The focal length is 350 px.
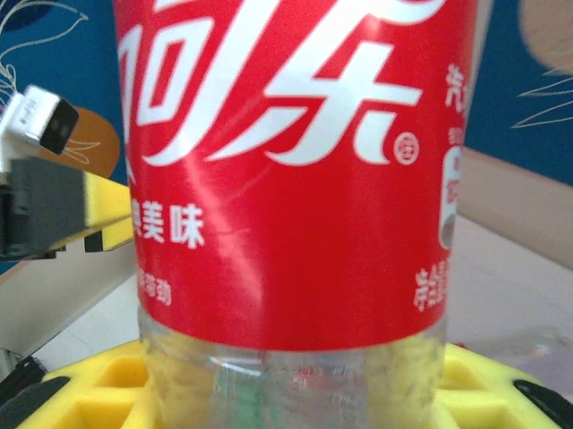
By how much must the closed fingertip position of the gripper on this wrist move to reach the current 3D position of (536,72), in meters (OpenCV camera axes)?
(0.283, -0.194, 0.299)

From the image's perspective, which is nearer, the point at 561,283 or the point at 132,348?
the point at 132,348

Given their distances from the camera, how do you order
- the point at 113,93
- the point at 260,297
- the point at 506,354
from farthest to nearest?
the point at 113,93 > the point at 506,354 > the point at 260,297

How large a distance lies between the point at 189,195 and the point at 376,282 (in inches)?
1.34

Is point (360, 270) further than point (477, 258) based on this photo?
No

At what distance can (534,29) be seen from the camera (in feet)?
1.21

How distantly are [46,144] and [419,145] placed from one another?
299 millimetres

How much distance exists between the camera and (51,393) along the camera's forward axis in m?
0.06

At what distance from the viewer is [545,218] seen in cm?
50.6

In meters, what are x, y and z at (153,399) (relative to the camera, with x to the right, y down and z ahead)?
(-0.022, 0.031, 0.058)

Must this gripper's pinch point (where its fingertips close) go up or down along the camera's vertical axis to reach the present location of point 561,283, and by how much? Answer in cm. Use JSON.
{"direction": "down", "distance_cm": 6.6}

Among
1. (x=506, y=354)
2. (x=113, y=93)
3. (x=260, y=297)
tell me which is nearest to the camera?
(x=260, y=297)

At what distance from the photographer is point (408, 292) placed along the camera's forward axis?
61mm

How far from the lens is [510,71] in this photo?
414 millimetres

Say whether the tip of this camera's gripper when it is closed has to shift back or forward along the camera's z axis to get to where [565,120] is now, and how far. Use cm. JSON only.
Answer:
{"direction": "forward", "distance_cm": 31.0}

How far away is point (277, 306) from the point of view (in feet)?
0.18

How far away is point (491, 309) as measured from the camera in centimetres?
49.8

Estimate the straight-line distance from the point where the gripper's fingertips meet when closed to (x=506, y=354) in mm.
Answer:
490

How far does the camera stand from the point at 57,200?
21.5 cm

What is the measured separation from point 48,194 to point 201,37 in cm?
20.8

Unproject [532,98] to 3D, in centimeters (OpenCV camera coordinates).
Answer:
(29.5, -13.8, 41.5)

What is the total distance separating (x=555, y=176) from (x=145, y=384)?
0.55m

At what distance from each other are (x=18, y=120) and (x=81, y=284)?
50.4cm

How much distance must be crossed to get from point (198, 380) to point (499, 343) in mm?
528

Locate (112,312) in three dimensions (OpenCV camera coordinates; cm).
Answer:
(-30.9, 17.6, 62.7)

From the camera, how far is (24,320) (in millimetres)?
628

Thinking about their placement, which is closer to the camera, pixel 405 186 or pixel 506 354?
pixel 405 186
